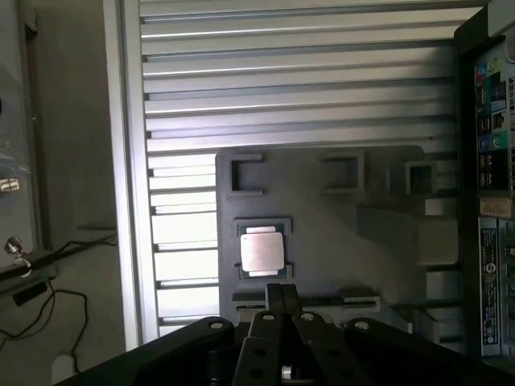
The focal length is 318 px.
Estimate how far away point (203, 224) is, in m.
0.324
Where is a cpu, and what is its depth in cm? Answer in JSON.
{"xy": [262, 252], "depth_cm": 30.3}
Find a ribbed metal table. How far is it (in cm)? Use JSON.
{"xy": [290, 89], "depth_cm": 32.3}
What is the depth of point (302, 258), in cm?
31.9
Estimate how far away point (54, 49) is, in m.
1.118
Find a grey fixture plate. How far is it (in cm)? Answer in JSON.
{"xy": [377, 241], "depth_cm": 26.0}
